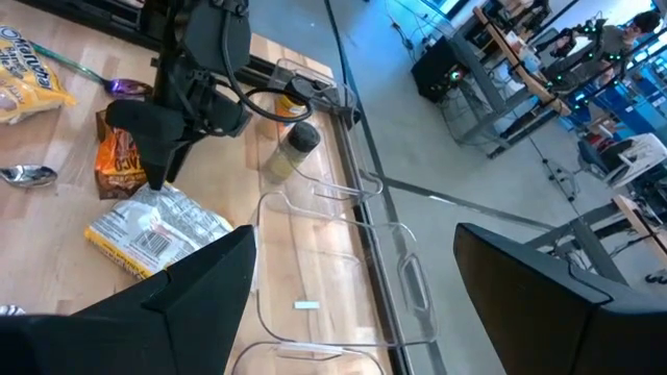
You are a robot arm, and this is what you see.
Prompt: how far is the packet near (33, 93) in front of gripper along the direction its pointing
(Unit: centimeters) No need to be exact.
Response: 28 cm

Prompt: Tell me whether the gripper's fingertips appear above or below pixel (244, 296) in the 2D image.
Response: above

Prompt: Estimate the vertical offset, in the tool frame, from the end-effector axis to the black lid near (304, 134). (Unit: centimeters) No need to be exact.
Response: 5 cm down

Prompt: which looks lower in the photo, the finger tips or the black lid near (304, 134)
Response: the finger tips

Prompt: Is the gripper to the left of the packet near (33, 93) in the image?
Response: no

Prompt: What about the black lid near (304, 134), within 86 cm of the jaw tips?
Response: yes

